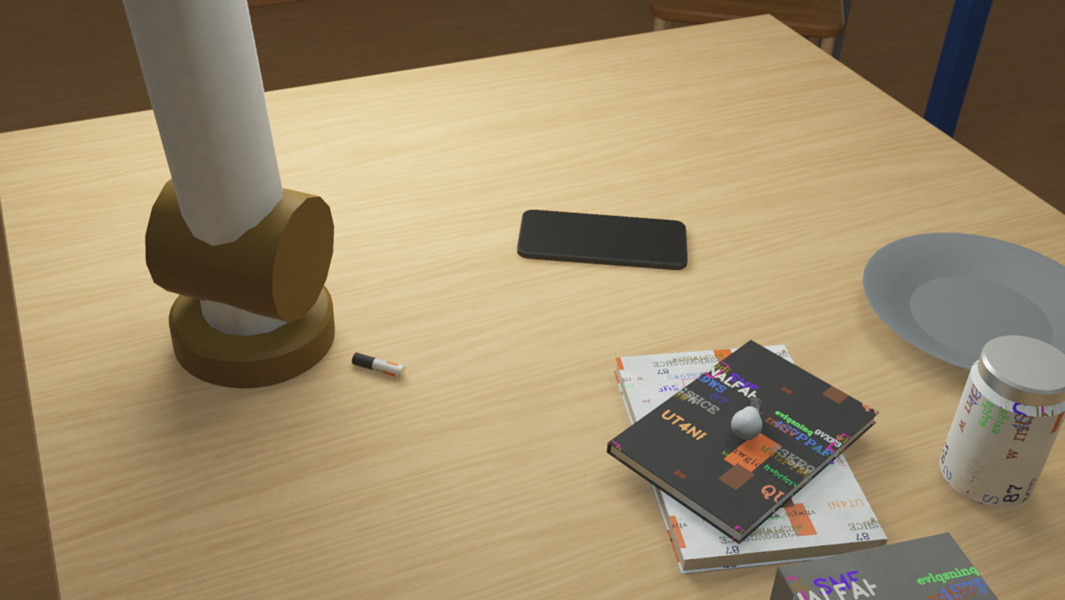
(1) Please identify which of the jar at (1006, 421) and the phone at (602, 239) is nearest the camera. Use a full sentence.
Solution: Comparing the jar at (1006, 421) and the phone at (602, 239), the smaller distance from the camera belongs to the jar.
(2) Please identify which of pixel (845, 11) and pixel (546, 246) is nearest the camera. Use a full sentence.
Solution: Comparing pixel (845, 11) and pixel (546, 246), the smaller distance from the camera belongs to pixel (546, 246).
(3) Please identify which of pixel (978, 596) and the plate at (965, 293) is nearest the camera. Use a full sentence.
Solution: Comparing pixel (978, 596) and the plate at (965, 293), the smaller distance from the camera belongs to pixel (978, 596).
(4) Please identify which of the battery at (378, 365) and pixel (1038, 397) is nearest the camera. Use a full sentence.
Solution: Comparing the battery at (378, 365) and pixel (1038, 397), the smaller distance from the camera belongs to pixel (1038, 397).
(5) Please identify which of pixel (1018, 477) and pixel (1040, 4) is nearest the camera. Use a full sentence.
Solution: Comparing pixel (1018, 477) and pixel (1040, 4), the smaller distance from the camera belongs to pixel (1018, 477).
